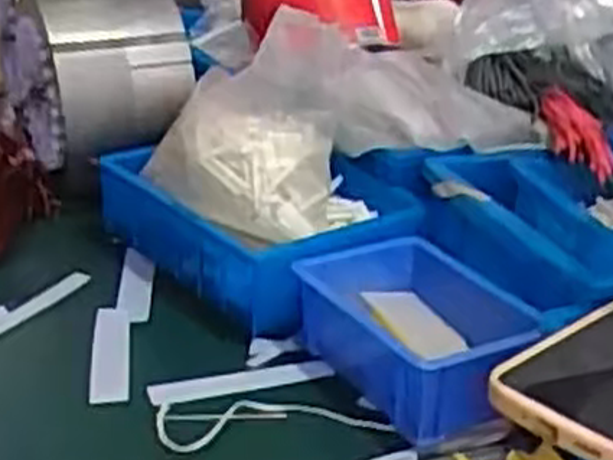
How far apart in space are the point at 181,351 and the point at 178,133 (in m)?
0.156

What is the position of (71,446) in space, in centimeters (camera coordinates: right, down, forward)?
(-13.0, 12.0, 60.5)

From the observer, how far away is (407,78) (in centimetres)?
77.0

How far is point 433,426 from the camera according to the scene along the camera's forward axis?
1.923ft

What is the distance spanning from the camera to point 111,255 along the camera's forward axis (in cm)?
79.5

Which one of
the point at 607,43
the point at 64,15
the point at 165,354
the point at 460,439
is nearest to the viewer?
the point at 460,439

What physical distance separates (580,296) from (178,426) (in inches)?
9.12

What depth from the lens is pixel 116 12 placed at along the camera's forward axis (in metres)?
0.836

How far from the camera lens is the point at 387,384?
2.108 ft

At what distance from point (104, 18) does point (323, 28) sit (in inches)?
6.71

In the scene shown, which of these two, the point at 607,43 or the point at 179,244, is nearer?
the point at 179,244

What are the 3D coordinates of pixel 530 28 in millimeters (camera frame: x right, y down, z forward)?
(175, -157, 859)

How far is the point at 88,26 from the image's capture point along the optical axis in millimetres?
830

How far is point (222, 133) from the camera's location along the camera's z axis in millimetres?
739

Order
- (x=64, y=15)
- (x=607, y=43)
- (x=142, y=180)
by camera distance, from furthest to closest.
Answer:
(x=607, y=43), (x=64, y=15), (x=142, y=180)

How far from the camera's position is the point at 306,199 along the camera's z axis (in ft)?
2.419

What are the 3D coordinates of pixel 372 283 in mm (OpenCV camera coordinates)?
(43, 35, 711)

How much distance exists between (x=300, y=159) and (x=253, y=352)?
13.7cm

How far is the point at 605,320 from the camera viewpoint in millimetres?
531

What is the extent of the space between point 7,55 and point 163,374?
0.427 meters

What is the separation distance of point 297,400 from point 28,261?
246 millimetres

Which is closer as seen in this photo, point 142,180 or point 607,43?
point 142,180
